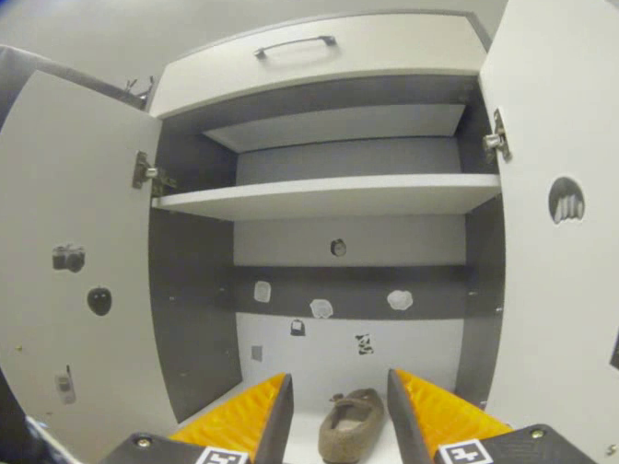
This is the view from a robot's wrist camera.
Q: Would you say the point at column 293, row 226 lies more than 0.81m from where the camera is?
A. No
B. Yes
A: A.
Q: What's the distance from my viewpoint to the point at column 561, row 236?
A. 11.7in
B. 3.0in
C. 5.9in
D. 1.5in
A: C.
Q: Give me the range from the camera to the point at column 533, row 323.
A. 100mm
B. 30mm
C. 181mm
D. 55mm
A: C.
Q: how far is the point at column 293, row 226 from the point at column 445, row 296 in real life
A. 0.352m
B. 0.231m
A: A.
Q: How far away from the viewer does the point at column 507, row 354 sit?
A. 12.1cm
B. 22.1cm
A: B.
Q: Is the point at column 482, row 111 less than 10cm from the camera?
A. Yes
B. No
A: B.
